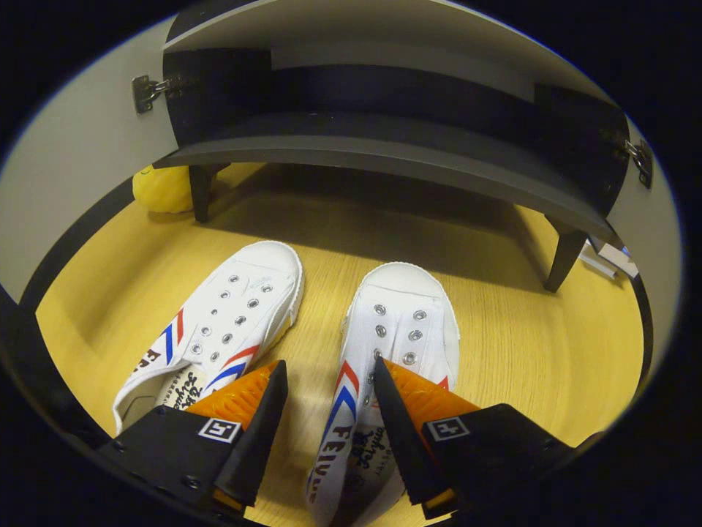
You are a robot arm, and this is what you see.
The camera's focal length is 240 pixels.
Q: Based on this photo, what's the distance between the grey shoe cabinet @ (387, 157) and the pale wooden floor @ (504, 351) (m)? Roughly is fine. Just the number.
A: 0.20
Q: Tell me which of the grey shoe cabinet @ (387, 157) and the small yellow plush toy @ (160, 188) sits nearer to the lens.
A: grey shoe cabinet
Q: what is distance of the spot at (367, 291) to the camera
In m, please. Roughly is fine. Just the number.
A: 0.16
